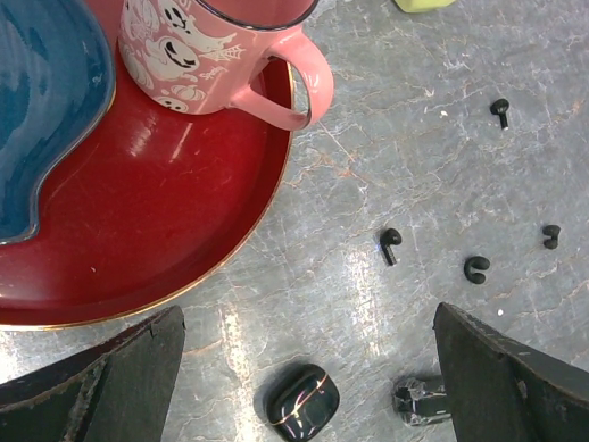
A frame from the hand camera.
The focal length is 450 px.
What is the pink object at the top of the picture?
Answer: a mug
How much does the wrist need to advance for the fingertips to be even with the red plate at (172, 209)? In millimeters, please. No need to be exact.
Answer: 130 mm
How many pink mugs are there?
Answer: one
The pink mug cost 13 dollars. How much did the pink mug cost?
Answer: 13 dollars
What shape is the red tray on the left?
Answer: round
